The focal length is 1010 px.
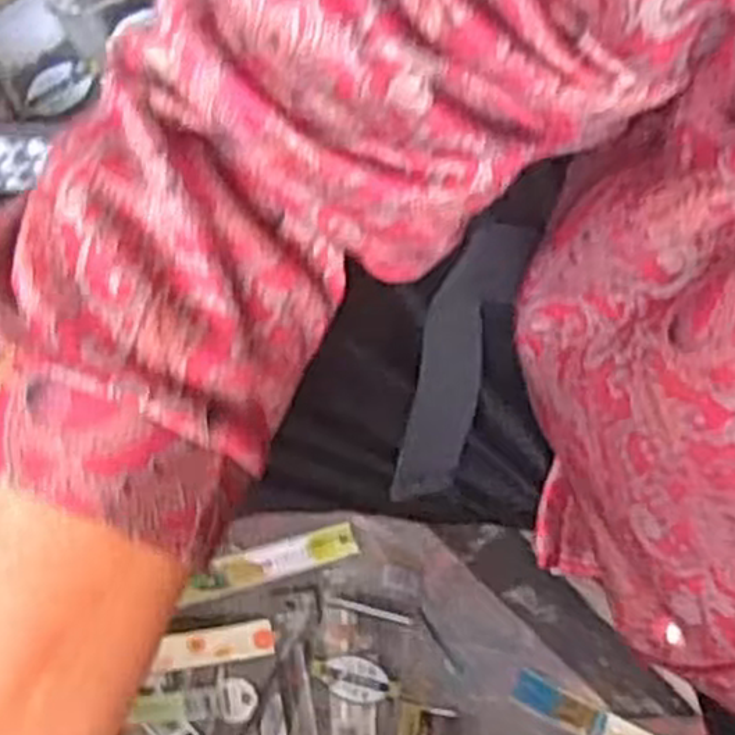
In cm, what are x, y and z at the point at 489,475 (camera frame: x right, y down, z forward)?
(4.7, 4.4, 40.6)

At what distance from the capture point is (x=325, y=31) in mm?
216

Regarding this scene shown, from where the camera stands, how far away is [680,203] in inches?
7.98

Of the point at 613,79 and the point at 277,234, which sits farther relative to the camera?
the point at 277,234

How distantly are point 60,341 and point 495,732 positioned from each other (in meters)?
0.573

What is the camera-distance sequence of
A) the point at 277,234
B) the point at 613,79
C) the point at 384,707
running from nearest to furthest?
1. the point at 613,79
2. the point at 277,234
3. the point at 384,707

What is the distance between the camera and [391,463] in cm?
36.0

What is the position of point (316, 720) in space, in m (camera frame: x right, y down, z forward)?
(-0.035, 0.243, 0.669)

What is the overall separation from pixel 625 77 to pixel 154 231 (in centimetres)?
10.2

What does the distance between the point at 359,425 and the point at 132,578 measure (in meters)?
0.138

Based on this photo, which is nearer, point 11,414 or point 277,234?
point 11,414

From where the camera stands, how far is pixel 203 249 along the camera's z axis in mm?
231

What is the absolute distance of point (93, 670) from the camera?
214mm

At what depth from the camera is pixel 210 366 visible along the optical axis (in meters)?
0.232

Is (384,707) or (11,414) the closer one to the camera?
(11,414)

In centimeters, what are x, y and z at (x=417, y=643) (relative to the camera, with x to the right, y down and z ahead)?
(3.5, 19.8, 71.0)

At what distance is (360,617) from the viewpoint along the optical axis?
707mm

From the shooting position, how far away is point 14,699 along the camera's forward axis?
203 mm

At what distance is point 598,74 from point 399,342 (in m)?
0.139

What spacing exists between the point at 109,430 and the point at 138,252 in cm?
4.2

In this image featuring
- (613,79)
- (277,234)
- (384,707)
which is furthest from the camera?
(384,707)

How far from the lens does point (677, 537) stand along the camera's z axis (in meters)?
0.264

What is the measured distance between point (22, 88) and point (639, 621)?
1.927ft
